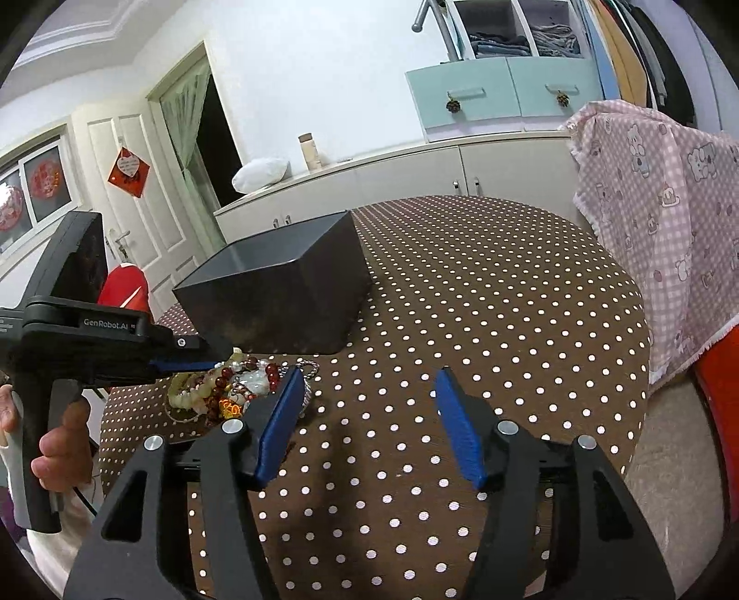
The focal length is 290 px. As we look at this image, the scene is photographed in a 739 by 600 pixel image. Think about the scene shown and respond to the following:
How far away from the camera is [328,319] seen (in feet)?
0.58

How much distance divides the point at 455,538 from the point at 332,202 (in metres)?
1.09

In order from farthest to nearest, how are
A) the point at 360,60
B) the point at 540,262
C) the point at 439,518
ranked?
the point at 360,60
the point at 540,262
the point at 439,518

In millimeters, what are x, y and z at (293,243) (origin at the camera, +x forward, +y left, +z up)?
(198, 54, 42)

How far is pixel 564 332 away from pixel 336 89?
1.53 m

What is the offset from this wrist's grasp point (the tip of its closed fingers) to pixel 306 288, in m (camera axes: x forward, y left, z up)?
(0.032, 0.037, 0.044)

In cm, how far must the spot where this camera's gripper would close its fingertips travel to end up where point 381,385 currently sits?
2.4

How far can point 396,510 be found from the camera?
9.1 cm

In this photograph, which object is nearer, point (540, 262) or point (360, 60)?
point (540, 262)

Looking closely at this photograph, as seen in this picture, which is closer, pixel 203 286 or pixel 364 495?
pixel 364 495

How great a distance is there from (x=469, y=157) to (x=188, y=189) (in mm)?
2201

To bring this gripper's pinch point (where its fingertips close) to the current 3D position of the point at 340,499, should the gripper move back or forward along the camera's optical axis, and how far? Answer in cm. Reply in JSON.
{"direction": "back", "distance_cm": 2.9}

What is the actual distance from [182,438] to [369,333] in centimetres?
15.3

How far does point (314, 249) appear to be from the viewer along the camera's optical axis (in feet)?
0.55

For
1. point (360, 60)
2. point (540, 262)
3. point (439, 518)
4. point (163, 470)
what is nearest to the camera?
point (163, 470)

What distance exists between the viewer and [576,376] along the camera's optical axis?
0.362 ft

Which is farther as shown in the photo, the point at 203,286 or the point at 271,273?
the point at 203,286

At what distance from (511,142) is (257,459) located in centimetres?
100.0

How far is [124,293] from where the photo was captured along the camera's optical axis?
765 mm

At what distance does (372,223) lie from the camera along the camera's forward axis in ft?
1.34

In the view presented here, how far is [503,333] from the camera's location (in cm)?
15.2

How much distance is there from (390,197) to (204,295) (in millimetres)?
883

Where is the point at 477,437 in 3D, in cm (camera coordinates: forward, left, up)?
(7.1, -3.1, -3.9)

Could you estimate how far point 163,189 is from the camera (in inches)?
64.98

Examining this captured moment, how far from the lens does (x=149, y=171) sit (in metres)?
1.50

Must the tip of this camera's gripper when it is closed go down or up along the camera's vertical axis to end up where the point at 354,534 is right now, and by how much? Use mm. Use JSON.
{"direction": "down", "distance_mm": 55}

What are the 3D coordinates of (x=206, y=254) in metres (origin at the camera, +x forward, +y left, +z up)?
(2.126, 1.377, 0.399)
